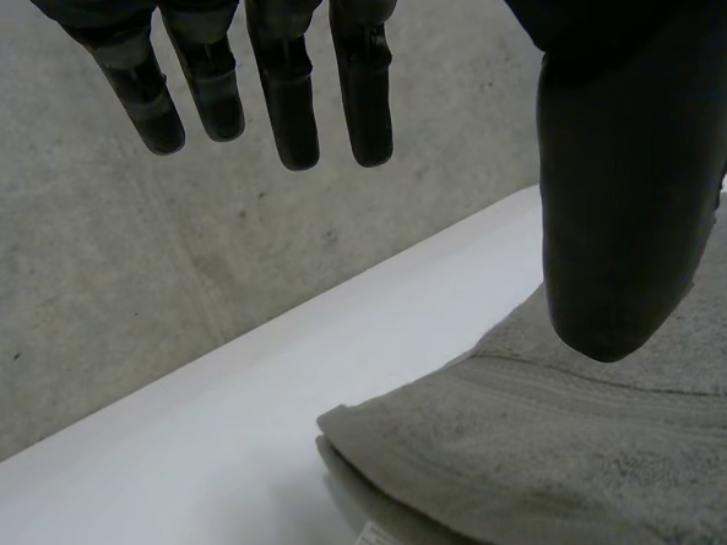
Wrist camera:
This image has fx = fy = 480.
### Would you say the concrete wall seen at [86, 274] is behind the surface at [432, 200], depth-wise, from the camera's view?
no

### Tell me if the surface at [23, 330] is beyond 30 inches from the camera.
no

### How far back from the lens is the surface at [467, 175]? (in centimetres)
88.0 centimetres or so.

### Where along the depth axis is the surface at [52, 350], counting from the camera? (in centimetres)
It's about 55.8 centimetres away.

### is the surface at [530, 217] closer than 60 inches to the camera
yes

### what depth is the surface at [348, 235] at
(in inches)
Somewhere near 29.7 inches.

